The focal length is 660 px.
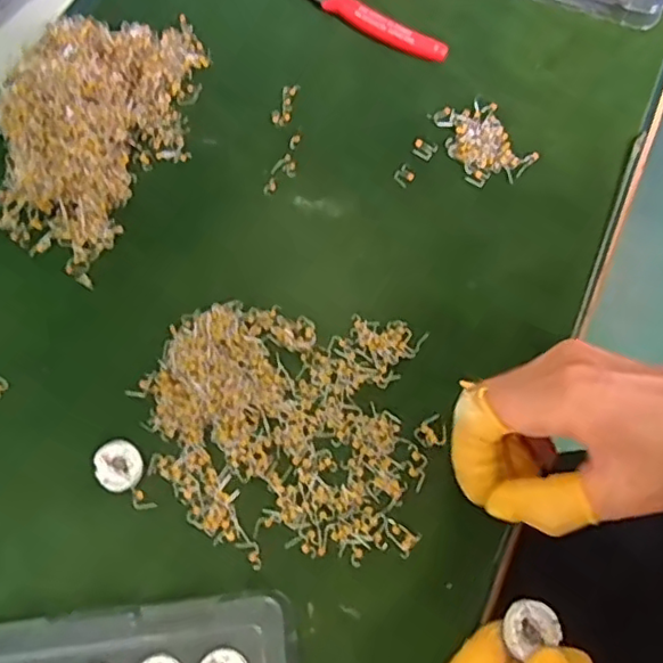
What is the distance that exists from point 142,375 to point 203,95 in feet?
0.617

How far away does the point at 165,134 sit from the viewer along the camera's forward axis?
1.343ft

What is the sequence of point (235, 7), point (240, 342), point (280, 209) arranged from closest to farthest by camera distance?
point (240, 342), point (280, 209), point (235, 7)

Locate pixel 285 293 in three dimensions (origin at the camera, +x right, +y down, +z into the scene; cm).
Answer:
(-2.6, -2.2, 37.2)

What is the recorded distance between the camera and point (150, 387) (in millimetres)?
356

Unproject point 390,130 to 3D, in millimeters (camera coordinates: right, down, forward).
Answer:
(37, -127, 406)

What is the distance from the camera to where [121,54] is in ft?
1.350

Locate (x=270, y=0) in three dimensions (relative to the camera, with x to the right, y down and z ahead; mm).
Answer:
(-42, -230, 445)

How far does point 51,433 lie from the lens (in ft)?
1.164

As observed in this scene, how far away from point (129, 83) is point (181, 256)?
124 millimetres

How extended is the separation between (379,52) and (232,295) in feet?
0.633

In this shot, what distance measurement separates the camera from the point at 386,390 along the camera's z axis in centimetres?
35.1

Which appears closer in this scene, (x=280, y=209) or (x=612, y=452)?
(x=612, y=452)

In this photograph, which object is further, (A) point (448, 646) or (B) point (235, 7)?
(B) point (235, 7)

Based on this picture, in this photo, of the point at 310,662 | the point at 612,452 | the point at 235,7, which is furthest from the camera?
the point at 235,7

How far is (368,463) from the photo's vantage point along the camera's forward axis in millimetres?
339

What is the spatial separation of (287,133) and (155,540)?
24.4cm

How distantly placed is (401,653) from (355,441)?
3.83 inches

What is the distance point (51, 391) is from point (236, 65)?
23.6 cm

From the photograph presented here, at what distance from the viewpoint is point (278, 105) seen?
0.415 m

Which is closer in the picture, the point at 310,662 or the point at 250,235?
the point at 310,662

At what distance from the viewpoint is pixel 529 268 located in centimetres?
36.6

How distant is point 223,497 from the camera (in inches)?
13.24
